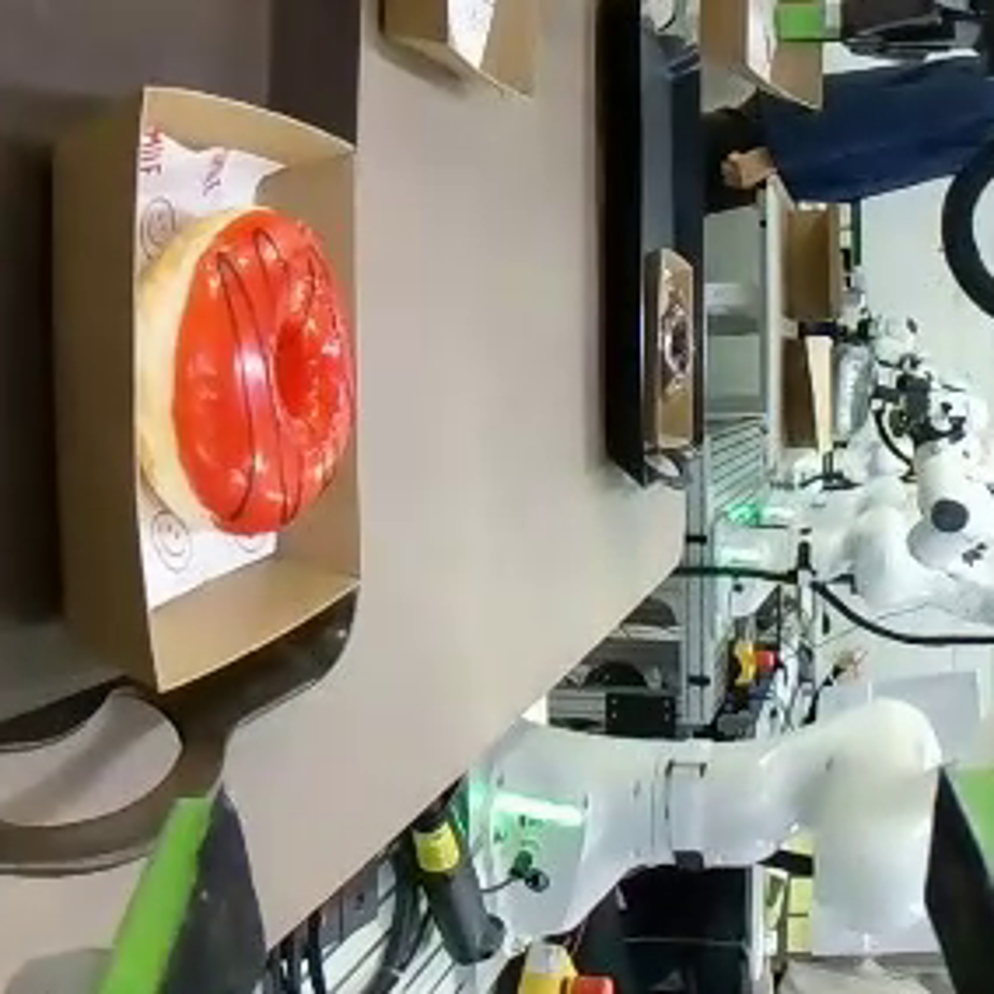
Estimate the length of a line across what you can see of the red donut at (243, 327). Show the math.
True span ≈ 8.8 cm
Edges: (244, 211), (244, 533)
Span in the image = 533 - 211 = 322 px
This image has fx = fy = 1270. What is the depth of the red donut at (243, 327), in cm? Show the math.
Depth = focal length * true span / span in the image = 1270 * 8.8 / 322 = 34.7 cm
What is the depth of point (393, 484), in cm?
52.8
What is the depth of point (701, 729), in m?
2.62
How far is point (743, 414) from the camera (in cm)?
269.5
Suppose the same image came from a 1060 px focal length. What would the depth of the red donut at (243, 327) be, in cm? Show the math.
Depth = focal length * true span / span in the image = 1060 * 8.8 / 322 = 29.0 cm
